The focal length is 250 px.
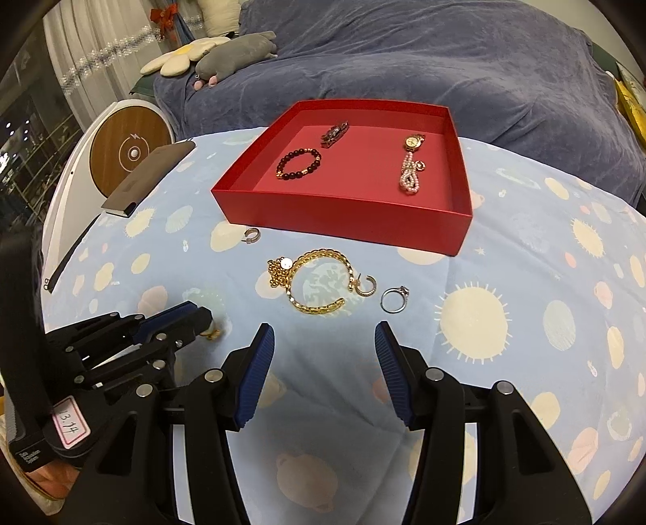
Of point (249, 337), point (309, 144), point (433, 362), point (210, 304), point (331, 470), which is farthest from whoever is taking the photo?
point (309, 144)

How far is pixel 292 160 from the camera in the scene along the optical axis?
1.048 feet

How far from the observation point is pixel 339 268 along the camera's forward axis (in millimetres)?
211

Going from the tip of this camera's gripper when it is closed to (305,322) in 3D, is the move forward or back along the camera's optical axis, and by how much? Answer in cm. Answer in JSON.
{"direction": "forward", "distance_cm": 5.8}

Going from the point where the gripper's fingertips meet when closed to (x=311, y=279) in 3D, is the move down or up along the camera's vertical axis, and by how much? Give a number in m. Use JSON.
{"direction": "up", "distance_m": 0.022}

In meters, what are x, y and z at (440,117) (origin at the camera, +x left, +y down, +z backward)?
(-0.173, -0.214, -0.291)

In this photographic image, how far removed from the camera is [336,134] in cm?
33.4

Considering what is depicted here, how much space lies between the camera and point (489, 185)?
0.236m

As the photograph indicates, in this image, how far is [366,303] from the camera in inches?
7.43

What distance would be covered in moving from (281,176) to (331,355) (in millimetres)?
219

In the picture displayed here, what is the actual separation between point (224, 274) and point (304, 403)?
0.140m

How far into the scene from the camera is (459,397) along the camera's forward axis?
60 millimetres

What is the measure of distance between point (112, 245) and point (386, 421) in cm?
44.2

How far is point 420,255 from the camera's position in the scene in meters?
0.205

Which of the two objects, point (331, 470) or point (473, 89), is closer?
point (331, 470)

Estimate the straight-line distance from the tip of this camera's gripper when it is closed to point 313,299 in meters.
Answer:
0.069

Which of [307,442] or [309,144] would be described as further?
[309,144]

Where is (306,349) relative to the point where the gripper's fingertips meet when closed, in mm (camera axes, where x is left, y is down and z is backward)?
(13, 27, -46)

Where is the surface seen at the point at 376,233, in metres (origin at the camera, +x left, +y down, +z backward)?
(-0.045, -0.024, -0.207)

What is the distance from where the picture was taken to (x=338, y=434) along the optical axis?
0.445ft

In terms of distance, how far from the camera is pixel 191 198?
1.033 ft

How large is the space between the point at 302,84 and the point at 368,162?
24.74 inches

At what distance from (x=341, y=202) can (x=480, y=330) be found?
14.8 cm

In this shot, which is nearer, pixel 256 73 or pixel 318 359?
pixel 318 359

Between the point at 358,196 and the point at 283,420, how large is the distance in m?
0.221

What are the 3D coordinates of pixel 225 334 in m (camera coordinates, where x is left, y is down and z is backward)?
(0.081, 0.061, -0.190)

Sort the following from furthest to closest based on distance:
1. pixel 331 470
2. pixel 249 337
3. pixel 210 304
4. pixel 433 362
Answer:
1. pixel 210 304
2. pixel 249 337
3. pixel 433 362
4. pixel 331 470
